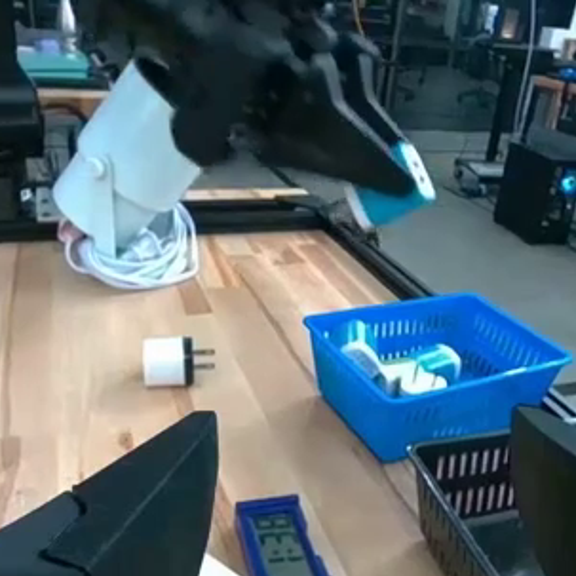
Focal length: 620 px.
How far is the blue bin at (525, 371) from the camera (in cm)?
42.1
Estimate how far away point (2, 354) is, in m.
0.468
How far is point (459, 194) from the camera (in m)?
4.295
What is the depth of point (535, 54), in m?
3.659
